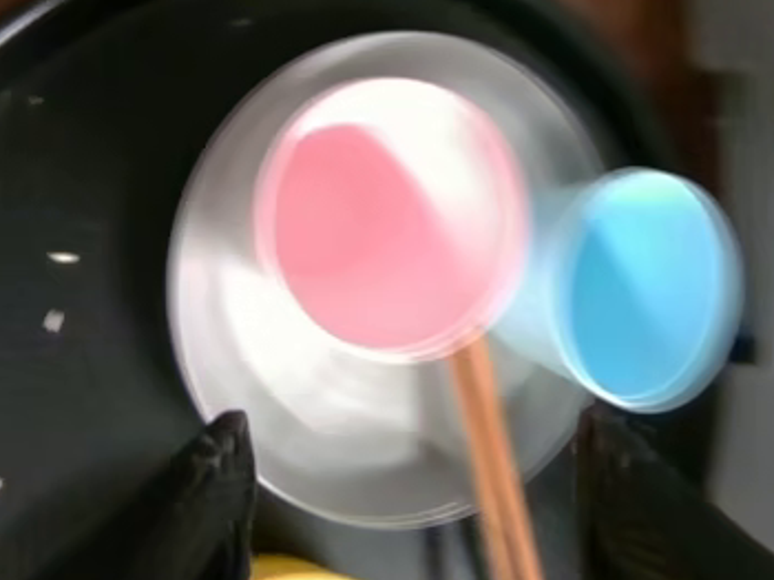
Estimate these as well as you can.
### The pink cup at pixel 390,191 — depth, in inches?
8.0 in

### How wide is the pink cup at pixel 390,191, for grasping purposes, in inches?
3.2 in

